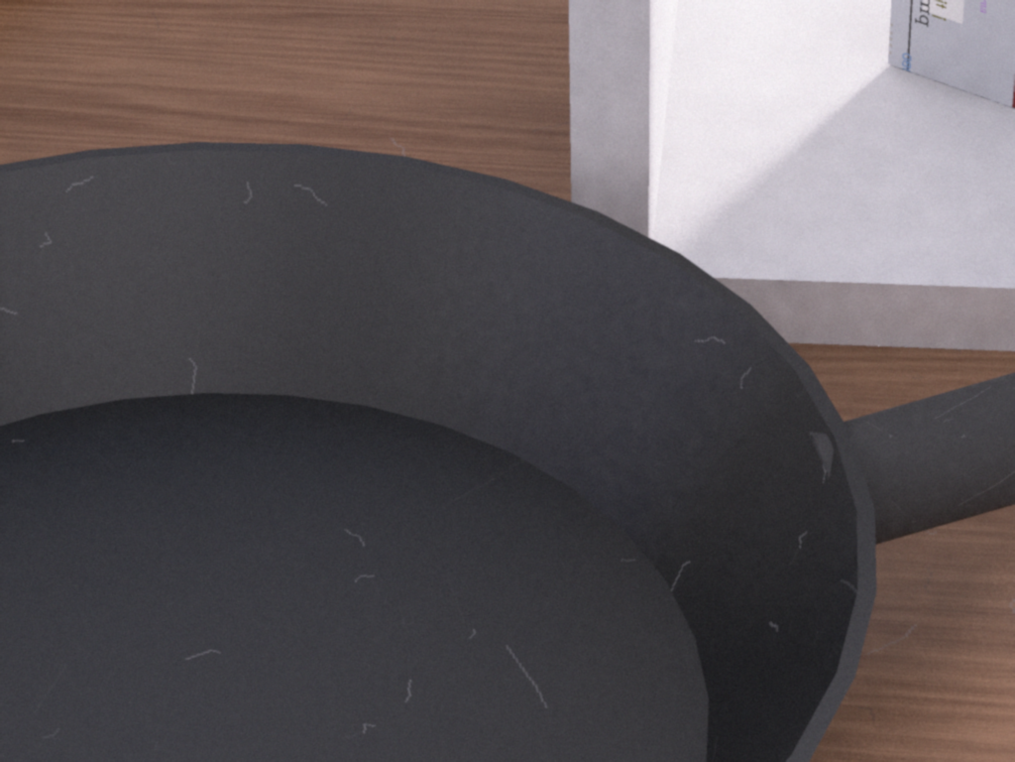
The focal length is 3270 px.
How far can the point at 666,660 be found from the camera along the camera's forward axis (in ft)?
1.891

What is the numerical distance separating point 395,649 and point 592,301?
0.080 meters

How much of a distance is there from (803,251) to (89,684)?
17.6 centimetres

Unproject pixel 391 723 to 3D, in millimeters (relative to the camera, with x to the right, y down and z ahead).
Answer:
(-20, 59, 565)

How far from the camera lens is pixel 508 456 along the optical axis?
0.624 metres

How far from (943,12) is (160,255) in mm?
179

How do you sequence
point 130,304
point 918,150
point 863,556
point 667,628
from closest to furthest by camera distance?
point 863,556
point 667,628
point 130,304
point 918,150

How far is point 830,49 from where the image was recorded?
28.40 inches

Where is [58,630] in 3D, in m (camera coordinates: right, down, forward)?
(-0.080, 0.045, 0.586)

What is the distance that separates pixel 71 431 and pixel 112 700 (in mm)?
80

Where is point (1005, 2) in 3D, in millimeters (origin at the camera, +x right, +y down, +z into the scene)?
(104, -79, 686)

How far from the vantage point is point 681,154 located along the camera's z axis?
68.8 centimetres

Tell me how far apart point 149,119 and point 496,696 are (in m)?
0.213

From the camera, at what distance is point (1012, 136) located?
69.1cm

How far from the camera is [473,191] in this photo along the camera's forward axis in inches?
24.69

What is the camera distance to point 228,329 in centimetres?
64.1

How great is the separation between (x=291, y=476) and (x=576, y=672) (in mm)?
78

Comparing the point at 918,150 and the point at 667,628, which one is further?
the point at 918,150

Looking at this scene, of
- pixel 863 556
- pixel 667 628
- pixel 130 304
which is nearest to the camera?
pixel 863 556

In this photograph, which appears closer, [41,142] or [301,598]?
[301,598]

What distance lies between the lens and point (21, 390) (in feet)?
2.089

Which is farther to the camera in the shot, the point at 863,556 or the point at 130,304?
the point at 130,304

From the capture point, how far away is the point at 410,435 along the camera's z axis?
0.630 metres
